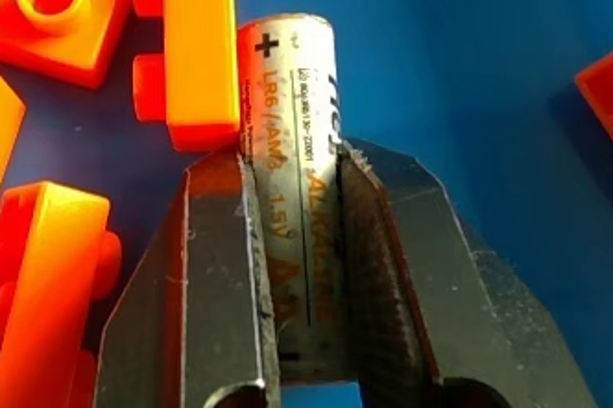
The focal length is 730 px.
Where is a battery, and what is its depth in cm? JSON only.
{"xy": [288, 48], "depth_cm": 9.5}
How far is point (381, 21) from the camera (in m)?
0.112
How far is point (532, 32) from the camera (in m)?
0.111
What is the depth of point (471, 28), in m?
0.112
